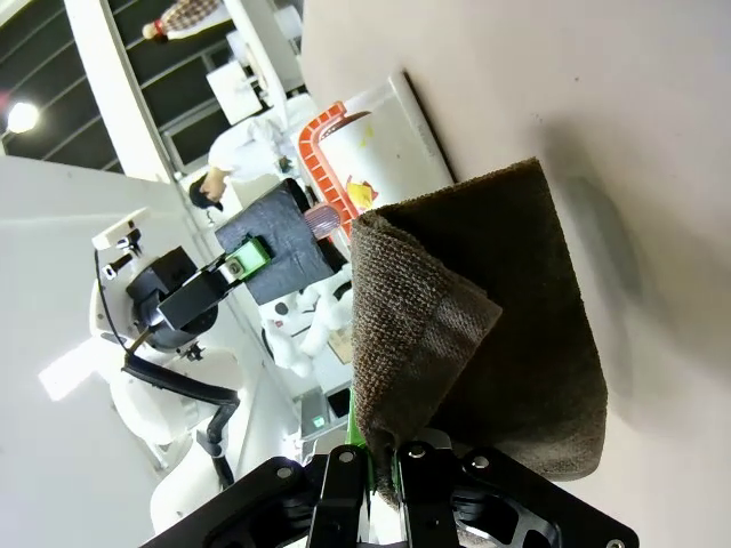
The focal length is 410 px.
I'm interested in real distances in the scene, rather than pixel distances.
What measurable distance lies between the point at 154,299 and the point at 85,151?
5.340 m

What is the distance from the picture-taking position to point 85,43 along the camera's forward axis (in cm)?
383.7

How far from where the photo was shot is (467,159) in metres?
0.253

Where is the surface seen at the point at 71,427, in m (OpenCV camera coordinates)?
(-1.600, 0.789, 1.776)

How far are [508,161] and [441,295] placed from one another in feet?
0.424

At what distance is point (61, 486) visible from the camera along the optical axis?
1470 mm

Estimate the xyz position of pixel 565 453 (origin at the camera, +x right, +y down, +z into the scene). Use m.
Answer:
(0.075, 0.064, 0.134)

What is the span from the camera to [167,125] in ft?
15.277

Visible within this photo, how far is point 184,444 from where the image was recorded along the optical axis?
9.200 ft

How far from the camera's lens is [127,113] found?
168.82 inches

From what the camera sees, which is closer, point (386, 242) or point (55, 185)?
point (386, 242)

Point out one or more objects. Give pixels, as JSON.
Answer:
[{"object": "cloth", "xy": [503, 331]}]

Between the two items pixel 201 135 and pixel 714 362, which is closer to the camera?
pixel 714 362

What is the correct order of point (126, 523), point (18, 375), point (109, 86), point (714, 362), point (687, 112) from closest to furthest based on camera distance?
point (687, 112) < point (714, 362) < point (18, 375) < point (126, 523) < point (109, 86)

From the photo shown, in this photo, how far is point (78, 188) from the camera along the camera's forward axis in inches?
115.30

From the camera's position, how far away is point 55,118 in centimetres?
399.5

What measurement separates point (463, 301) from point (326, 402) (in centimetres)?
573.2

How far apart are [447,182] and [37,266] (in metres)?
2.785
